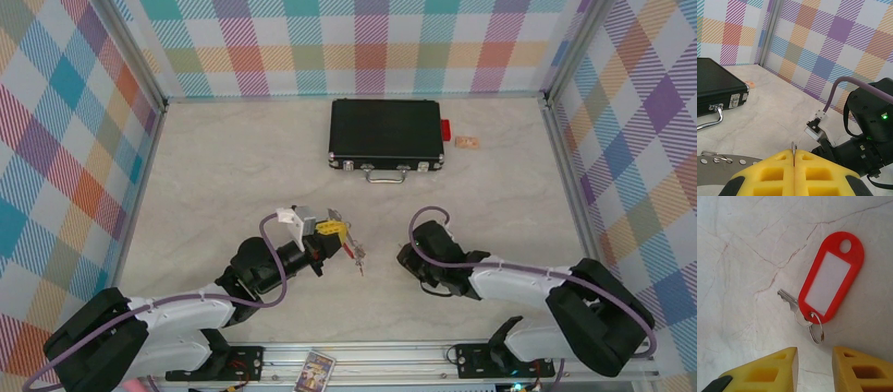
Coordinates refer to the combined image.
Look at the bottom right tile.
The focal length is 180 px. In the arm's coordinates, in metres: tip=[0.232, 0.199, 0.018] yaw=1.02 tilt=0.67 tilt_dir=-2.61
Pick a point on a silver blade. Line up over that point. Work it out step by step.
Silver blade: at (788, 301)
Where the gripper would land: (822, 350)
Error right in the image ≈ -0.024 m
Error up in the image ≈ 0.025 m
Image right, in the arm's axes = (cos(yaw), sin(yaw)) = (cos(1.02), sin(1.02)) = (0.523, 0.852)
Image up, in the arm's axes = (-sin(yaw), cos(yaw)) = (-0.852, 0.523)
Move = error right × image right + error up × image up = -0.024 × (0.523, 0.852) + 0.025 × (-0.852, 0.523) = (-0.034, -0.007) m
Target = tip + move = (0.232, 0.199) + (-0.034, -0.007) = (0.198, 0.192) m
Distance to move = √((-0.034)² + (-0.007)²) = 0.035 m
Lined up already (within 0.02 m)? 0.035 ≥ 0.02, so no
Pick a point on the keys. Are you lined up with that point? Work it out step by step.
Keys: at (832, 282)
Where the gripper would land: (822, 350)
Error right in the image ≈ 0.007 m
Error up in the image ≈ 0.038 m
Image right, in the arm's axes = (cos(yaw), sin(yaw)) = (cos(1.02), sin(1.02)) = (0.523, 0.852)
Image up, in the arm's axes = (-sin(yaw), cos(yaw)) = (-0.852, 0.523)
Move = error right × image right + error up × image up = 0.007 × (0.523, 0.852) + 0.038 × (-0.852, 0.523) = (-0.029, 0.026) m
Target = tip + move = (0.232, 0.199) + (-0.029, 0.026) = (0.203, 0.225) m
Distance to move = √((-0.029)² + 0.026²) = 0.039 m
Lined up (within 0.02 m)? 0.039 ≥ 0.02, so no
